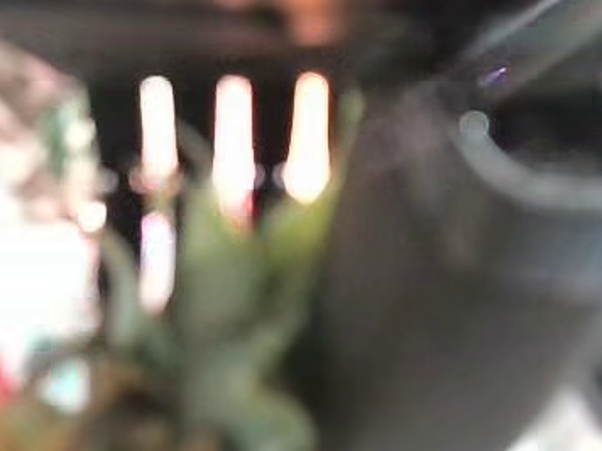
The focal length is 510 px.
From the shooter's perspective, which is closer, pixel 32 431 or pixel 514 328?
pixel 514 328

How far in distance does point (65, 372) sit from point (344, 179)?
0.064 m

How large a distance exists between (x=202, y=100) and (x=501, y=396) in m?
0.067

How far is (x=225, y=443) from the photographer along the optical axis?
0.094 meters

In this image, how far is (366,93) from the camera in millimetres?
66

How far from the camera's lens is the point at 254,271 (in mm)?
102

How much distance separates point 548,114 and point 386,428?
1.86 inches

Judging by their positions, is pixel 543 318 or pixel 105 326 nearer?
pixel 543 318

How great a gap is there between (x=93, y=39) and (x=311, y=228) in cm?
5.2

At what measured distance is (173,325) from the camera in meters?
0.098

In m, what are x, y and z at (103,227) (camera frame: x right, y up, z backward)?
(-0.041, 0.000, -0.102)

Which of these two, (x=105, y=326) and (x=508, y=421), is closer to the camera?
(x=508, y=421)

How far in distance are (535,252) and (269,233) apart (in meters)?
0.060

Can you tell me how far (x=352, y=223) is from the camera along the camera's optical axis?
0.067 metres

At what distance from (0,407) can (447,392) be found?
8.5 cm

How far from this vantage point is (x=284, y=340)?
0.093 m

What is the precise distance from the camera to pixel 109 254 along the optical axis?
0.338ft

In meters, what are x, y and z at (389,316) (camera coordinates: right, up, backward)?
(0.011, -0.011, -0.064)

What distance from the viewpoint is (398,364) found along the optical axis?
2.68 inches

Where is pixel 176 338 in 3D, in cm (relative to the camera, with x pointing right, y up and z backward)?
(-2.5, -2.2, -9.8)

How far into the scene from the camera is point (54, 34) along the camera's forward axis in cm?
5.8
